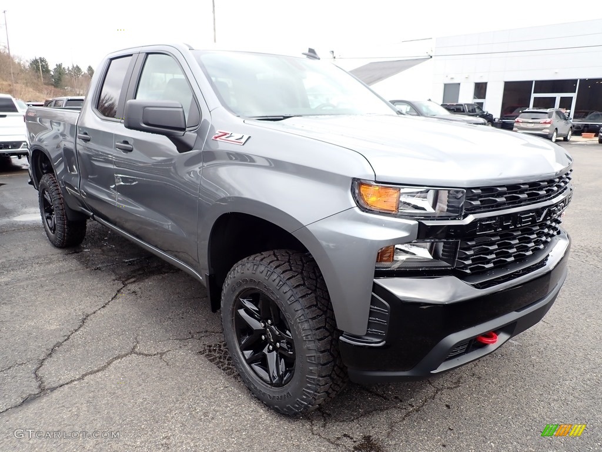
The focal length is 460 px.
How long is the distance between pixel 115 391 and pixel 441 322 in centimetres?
175

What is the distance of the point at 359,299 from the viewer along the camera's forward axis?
1804mm

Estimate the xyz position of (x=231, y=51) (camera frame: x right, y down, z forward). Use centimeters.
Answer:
(-46, -115, 302)

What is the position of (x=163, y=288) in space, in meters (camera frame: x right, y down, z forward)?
(-1.16, 0.52, 3.84)

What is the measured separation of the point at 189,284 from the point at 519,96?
30.5 m

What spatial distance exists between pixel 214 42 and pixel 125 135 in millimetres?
881

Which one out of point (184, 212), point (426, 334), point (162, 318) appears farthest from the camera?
point (162, 318)

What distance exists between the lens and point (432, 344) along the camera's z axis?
1818mm

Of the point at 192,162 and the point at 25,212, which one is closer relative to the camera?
the point at 192,162

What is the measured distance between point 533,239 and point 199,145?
175cm

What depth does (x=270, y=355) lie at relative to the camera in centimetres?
234

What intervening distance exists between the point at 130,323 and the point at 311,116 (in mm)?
1896

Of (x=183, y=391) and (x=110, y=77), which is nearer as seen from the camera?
(x=183, y=391)

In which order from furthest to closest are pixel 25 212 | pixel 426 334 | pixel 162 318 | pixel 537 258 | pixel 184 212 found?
1. pixel 25 212
2. pixel 162 318
3. pixel 184 212
4. pixel 537 258
5. pixel 426 334

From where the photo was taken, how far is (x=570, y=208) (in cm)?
699

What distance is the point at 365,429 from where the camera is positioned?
2.19 metres

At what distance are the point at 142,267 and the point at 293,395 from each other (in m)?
2.68

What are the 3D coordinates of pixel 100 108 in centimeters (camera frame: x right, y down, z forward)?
(-162, -95, 370)

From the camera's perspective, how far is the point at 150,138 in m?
2.88

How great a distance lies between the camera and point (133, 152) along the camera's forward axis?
3041 millimetres

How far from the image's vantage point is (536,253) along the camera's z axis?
2184 mm

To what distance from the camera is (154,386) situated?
249cm

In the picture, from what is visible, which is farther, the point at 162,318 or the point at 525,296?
the point at 162,318
